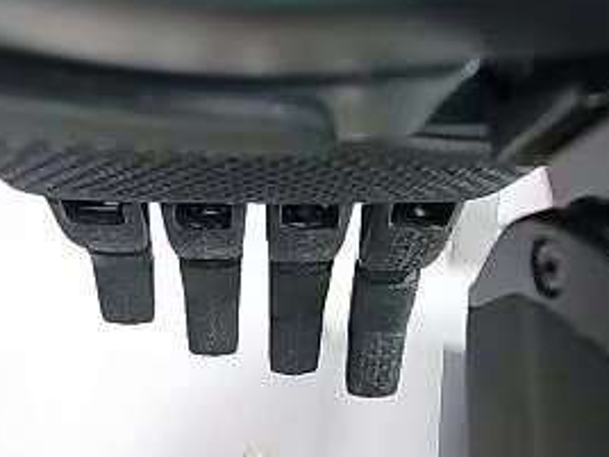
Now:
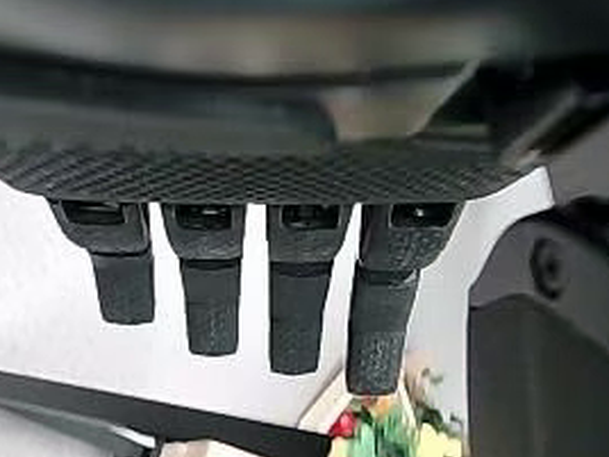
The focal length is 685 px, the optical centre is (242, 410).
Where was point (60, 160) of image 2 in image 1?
on the gripper
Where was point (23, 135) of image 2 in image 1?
on the gripper
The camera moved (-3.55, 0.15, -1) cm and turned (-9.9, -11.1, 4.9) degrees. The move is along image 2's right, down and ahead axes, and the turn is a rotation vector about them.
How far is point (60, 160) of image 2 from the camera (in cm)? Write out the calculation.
Match in image 1: it moves with the camera, so can't triangulate
Depth by eye ≈ 7.8 cm
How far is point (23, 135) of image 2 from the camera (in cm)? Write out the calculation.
Match in image 1: it moves with the camera, so can't triangulate
Depth by eye ≈ 6.3 cm
